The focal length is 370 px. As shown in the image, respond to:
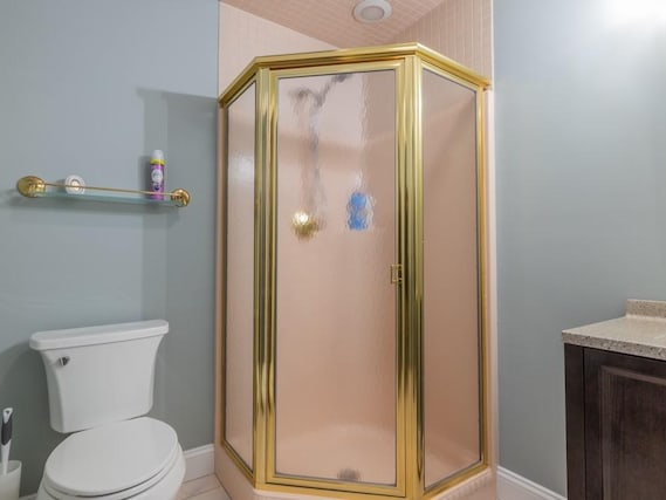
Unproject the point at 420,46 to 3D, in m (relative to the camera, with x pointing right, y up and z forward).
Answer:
(0.35, 0.81, 1.48)

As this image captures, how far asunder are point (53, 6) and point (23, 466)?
1926mm

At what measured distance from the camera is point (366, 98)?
1544 millimetres

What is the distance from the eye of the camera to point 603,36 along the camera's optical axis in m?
1.40

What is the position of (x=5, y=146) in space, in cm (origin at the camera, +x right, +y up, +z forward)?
(-132, 41, 152)

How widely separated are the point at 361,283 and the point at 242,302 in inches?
22.5

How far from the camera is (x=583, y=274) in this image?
1.45 m

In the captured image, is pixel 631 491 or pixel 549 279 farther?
pixel 549 279

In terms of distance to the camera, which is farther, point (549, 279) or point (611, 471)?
point (549, 279)

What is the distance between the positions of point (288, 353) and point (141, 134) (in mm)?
1239

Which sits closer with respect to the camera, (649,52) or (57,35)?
(649,52)

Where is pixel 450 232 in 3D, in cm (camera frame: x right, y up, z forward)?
(51, 8, 162)

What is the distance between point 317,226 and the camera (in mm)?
1619

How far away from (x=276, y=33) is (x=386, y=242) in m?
1.48

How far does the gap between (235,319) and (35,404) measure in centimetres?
86

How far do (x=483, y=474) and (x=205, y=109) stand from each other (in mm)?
2205

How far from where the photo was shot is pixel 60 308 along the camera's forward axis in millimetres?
1608

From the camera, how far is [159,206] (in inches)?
72.2

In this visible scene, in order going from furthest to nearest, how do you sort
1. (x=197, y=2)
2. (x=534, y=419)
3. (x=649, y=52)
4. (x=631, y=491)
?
(x=197, y=2) > (x=534, y=419) > (x=649, y=52) > (x=631, y=491)

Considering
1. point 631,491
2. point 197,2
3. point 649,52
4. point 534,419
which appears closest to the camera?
point 631,491

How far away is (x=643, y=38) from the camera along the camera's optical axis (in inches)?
51.2

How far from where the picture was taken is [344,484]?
1.49m

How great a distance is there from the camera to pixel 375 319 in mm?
1557
